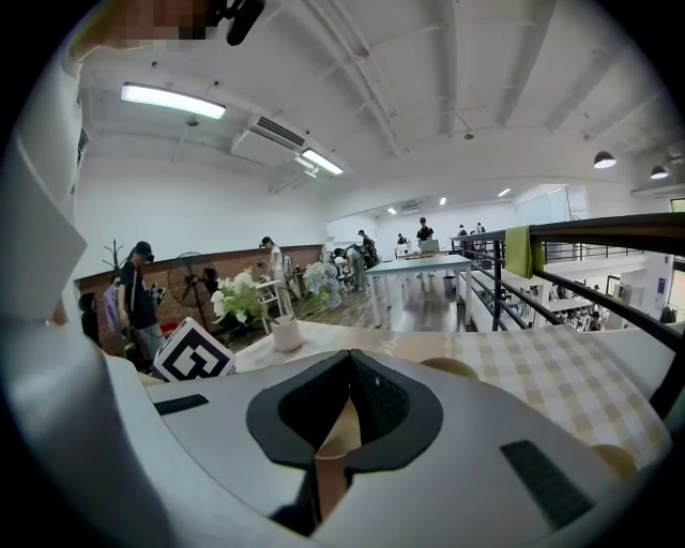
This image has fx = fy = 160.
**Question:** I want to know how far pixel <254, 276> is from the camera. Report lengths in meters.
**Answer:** 2.89

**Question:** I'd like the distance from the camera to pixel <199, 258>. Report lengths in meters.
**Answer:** 1.96

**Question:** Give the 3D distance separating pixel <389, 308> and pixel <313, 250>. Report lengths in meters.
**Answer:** 2.81

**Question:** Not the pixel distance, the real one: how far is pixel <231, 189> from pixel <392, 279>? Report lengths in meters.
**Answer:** 4.44

